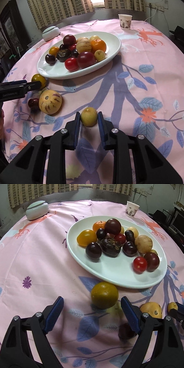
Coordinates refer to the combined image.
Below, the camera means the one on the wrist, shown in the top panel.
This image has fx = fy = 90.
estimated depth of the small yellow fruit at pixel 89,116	11.2 cm.
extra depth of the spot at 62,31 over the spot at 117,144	49.2 cm.
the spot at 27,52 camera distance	45.2 cm.
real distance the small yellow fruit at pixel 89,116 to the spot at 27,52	65.9 cm.
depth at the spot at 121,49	22.5 cm.
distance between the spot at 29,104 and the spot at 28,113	3.2 cm.
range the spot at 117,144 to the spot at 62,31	76.9 cm.
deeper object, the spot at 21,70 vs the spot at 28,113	The spot at 21,70.
